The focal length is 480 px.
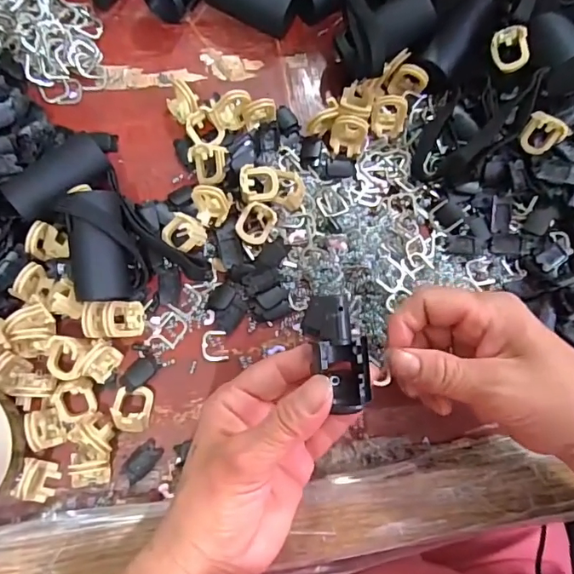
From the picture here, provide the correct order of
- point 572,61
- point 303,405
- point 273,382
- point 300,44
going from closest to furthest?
point 303,405, point 273,382, point 572,61, point 300,44

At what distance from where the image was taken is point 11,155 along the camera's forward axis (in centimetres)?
28.9

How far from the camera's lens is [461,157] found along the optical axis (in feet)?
0.989

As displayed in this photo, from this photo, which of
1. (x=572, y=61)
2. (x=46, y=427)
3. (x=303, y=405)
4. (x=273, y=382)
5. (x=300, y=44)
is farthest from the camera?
(x=300, y=44)

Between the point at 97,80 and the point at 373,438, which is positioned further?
the point at 97,80

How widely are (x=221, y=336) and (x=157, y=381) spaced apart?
0.154 ft

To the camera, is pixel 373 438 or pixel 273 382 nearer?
pixel 273 382

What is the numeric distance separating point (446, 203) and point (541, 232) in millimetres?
64

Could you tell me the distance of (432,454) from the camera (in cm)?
28.5

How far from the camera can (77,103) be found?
31.6 centimetres

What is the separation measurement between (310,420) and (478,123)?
227 mm

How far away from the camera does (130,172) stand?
311mm

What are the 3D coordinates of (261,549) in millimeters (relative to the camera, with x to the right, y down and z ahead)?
(-12, 124, 222)

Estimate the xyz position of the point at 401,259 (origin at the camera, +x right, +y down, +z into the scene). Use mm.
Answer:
(72, -17, 305)

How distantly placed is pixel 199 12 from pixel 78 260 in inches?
8.06

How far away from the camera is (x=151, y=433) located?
0.279m

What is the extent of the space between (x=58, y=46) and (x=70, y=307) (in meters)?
0.178

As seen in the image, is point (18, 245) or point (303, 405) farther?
point (18, 245)

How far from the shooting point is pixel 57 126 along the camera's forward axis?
1.004 ft

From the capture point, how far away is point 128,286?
0.279 meters

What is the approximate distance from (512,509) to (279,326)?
0.564 feet

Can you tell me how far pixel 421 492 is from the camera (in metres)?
0.274

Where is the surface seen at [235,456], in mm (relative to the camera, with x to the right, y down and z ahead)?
(-22, 72, 199)
